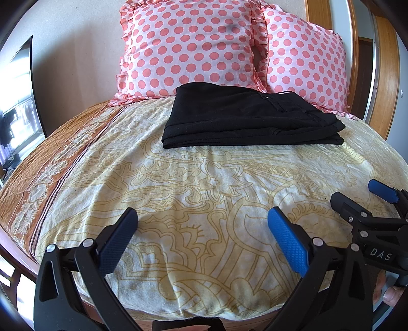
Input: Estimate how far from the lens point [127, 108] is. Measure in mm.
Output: I'd estimate 390 mm.
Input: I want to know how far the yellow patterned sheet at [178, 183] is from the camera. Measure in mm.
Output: The depth is 145 mm.
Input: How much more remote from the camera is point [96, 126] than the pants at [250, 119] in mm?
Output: 99 mm, approximately.
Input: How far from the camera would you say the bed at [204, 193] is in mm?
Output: Somewhere near 134 mm.
